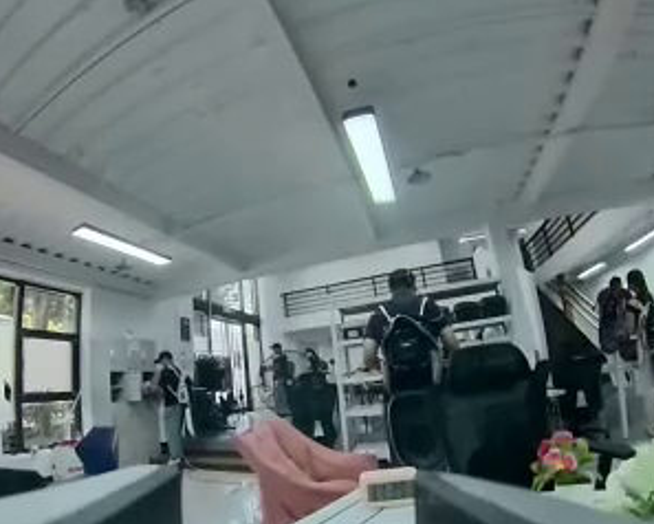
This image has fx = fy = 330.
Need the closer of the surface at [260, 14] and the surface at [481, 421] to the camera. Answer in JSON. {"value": "surface at [481, 421]"}
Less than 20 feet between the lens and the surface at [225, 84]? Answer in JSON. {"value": true}
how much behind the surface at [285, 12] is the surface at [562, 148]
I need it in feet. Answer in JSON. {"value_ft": 3.9}
